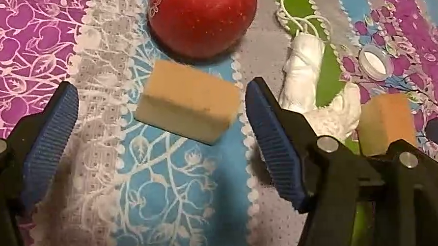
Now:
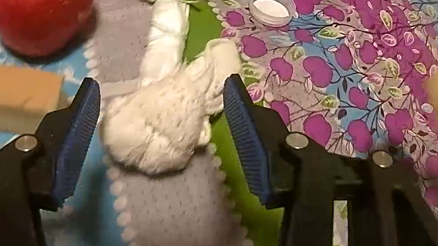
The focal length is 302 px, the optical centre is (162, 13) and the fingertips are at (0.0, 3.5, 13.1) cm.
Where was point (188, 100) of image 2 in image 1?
[341, 132]
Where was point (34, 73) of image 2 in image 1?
[210, 78]
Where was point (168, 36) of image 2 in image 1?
[309, 70]
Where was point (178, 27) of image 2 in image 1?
[317, 63]
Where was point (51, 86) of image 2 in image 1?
[232, 97]
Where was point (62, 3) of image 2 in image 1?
[240, 17]
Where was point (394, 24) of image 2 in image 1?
out of view
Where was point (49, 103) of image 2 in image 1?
[232, 114]
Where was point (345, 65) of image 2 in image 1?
[418, 128]
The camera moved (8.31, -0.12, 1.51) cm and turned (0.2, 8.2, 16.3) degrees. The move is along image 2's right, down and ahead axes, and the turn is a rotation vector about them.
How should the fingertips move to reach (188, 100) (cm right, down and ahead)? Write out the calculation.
In image 1: (341, 132)
Lens distortion: too large to triangulate
Estimated depth ≈ 14.2 cm
Right of the camera = (x - centre x) * depth / focal length = (188 - 162) * 14.2 / 302 = 1.2 cm
Down from the camera = (y - centre y) * depth / focal length = (100 - 13) * 14.2 / 302 = 4.1 cm
Offset = (right, down, depth) - fingertips = (1.2, 4.1, 14.2) - (0.0, 3.5, 13.1) = (1.2, 0.6, 1.1) cm
Between the fingers? maybe
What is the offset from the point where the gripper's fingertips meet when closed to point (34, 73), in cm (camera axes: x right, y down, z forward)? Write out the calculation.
In image 1: (210, 78)
Lens distortion: too large to triangulate
Estimated depth ≈ 14.9 cm
Right of the camera ≈ -6.8 cm
Down from the camera ≈ 3.3 cm
Offset = (right, down, depth) - fingertips = (-6.8, 3.3, 14.9) - (0.0, 3.5, 13.1) = (-6.8, -0.2, 1.8) cm
Between the fingers? no
